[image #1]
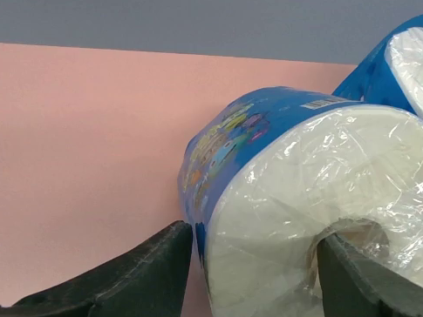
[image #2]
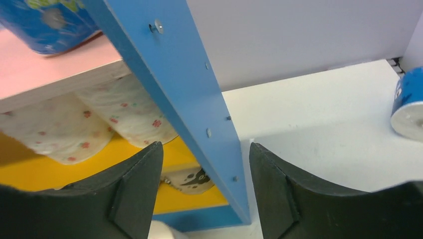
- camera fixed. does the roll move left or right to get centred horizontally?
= left
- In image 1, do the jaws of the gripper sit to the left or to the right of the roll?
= left
